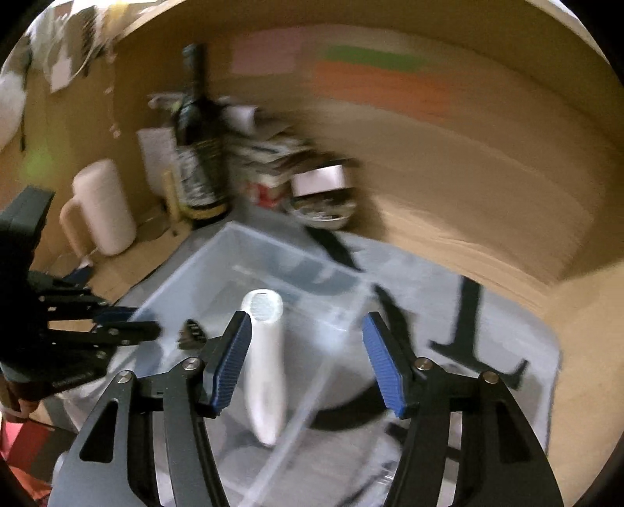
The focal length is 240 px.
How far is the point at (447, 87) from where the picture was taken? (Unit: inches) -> 8.7
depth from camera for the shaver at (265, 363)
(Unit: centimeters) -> 19.5
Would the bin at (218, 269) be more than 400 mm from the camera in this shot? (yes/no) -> No
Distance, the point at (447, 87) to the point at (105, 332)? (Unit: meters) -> 0.450
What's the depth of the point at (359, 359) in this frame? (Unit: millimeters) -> 235
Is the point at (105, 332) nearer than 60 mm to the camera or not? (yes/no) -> No
